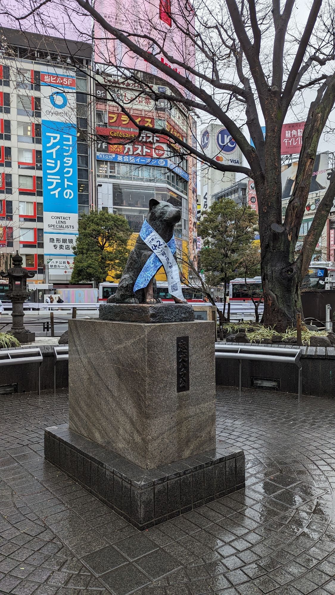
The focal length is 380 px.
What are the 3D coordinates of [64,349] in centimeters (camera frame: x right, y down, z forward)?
(-197, 99, 731)

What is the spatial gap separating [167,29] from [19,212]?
35723mm

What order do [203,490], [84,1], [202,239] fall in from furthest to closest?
[202,239], [84,1], [203,490]

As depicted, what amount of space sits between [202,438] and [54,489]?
1418 mm

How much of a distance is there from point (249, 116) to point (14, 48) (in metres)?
38.0

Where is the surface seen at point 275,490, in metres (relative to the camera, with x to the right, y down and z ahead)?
(0.96, 1.72, 3.39)

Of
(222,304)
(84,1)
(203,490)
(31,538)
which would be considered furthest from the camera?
(222,304)

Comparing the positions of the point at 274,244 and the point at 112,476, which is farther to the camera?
the point at 274,244

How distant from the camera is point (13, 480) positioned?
3.61 m

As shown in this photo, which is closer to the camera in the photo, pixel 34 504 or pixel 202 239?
pixel 34 504

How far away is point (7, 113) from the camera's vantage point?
136 feet

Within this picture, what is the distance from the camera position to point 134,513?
288cm

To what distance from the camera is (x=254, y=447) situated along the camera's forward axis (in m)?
4.36

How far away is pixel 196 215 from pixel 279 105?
146ft

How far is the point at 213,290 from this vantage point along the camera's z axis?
106ft

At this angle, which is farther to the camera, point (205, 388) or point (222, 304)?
point (222, 304)

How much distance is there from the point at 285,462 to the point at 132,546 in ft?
6.49

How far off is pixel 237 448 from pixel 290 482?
56cm

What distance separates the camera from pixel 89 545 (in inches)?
103

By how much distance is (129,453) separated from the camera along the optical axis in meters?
3.28

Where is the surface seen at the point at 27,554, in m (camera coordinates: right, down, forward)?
(-0.94, 1.72, 2.54)

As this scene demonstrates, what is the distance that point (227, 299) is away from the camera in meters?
36.9

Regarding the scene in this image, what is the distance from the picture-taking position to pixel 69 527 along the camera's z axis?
284 centimetres
